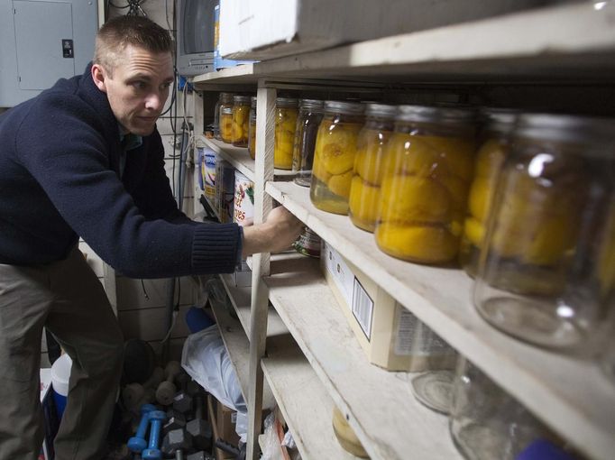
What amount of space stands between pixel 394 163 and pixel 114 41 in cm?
107

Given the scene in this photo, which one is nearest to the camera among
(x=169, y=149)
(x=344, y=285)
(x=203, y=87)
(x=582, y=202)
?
(x=582, y=202)

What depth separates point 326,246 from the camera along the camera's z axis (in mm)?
1006

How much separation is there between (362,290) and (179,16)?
2002 millimetres

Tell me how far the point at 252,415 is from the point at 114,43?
1.11 metres

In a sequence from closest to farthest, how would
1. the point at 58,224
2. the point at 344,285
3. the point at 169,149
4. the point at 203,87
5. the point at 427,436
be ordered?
the point at 427,436, the point at 344,285, the point at 58,224, the point at 203,87, the point at 169,149

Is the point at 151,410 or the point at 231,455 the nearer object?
the point at 231,455

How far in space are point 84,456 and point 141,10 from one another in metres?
2.10

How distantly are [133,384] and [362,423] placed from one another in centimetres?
219

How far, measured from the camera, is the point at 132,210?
3.11 feet

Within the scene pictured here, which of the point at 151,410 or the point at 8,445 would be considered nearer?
the point at 8,445

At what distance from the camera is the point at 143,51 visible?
1.22 metres

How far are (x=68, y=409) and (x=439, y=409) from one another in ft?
5.83

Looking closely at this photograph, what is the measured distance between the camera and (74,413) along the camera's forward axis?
1.81m

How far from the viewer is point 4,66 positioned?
78.6 inches

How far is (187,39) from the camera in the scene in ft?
6.79

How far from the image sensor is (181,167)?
2473mm

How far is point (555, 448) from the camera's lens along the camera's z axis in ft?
1.40

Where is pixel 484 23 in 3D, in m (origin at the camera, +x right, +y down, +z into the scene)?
(0.13, -0.15, 0.31)

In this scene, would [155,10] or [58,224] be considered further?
[155,10]

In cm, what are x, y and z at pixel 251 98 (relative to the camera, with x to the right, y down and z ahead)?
(-19, -44, 148)

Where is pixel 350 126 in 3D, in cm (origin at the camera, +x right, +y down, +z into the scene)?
(7, -17, 71)

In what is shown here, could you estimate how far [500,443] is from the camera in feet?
1.67
